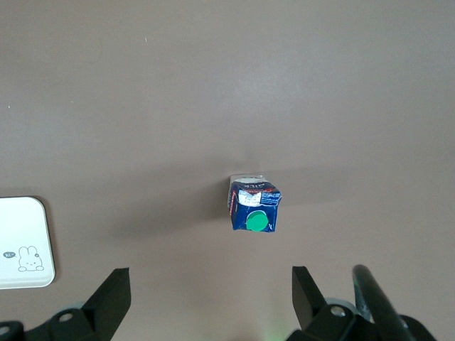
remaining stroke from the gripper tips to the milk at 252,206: 24.9 cm
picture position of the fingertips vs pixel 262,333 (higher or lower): Higher
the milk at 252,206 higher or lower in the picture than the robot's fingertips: Higher
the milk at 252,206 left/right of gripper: Right
